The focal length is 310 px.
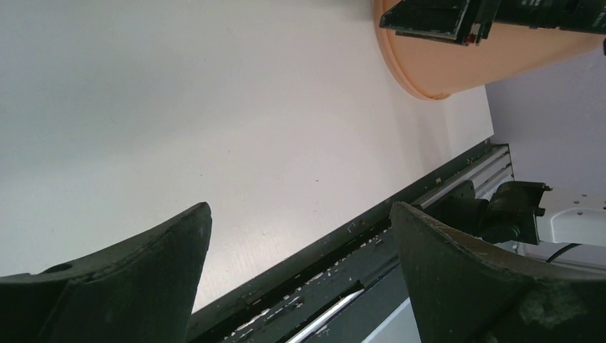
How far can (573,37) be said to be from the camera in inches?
12.68

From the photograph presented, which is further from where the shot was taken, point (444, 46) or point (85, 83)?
point (444, 46)

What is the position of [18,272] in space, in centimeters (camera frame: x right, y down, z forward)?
(-20.8, 7.2, 22.1)

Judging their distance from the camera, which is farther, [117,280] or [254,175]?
[254,175]

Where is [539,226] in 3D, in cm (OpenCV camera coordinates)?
(31.8, 7.3, 41.2)

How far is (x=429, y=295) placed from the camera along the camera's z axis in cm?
10.6

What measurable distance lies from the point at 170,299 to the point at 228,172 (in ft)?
0.725

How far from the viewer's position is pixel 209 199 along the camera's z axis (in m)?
0.305

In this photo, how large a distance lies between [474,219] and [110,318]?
52.1 cm

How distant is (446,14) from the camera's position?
0.281m

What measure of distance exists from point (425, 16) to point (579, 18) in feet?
0.408

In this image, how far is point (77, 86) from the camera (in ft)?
0.805

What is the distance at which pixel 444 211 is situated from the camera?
525 mm

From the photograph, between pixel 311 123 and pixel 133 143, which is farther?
pixel 311 123

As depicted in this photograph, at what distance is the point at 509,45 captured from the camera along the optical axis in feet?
1.197

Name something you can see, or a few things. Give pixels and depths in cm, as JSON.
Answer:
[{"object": "black rail", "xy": [336, 254], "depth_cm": 40.4}]

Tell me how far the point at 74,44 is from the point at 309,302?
1.134 ft

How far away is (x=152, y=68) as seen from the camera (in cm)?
27.9
